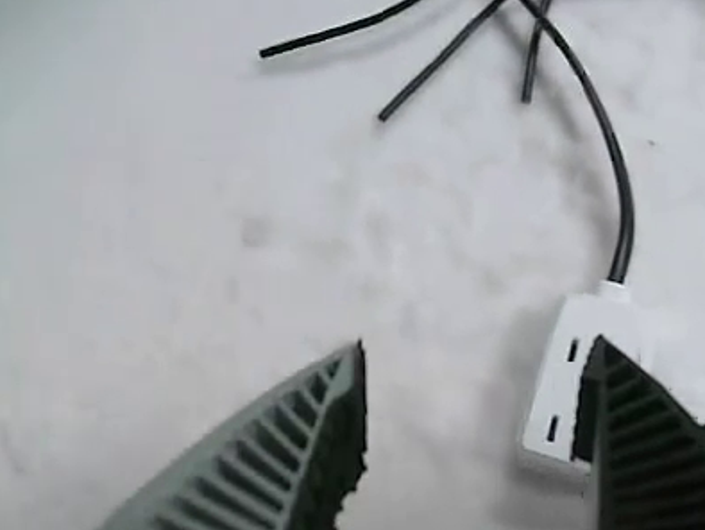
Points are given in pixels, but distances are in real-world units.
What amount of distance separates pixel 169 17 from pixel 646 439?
28.4cm

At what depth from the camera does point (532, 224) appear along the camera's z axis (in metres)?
0.254

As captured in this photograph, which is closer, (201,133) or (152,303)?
(152,303)

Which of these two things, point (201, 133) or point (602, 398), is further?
point (201, 133)

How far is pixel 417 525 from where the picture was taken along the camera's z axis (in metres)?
0.227

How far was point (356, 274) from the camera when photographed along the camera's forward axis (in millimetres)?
263

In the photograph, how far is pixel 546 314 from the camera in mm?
241

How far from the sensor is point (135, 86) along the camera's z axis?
1.050 ft

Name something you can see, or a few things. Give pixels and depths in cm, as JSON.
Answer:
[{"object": "white outlet socket", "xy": [555, 385], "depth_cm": 21.9}]

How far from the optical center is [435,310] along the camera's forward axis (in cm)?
25.1

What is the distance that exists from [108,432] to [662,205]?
0.615ft

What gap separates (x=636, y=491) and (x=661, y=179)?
0.582 feet

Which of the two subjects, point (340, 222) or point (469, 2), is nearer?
point (340, 222)

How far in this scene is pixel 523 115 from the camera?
0.888 ft

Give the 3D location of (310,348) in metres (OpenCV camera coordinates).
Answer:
(-0.013, 0.026, 0.257)

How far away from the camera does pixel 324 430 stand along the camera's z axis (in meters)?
0.107

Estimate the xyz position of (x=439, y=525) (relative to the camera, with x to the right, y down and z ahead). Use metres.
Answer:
(0.024, 0.072, 0.226)

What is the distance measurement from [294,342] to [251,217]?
0.050 m
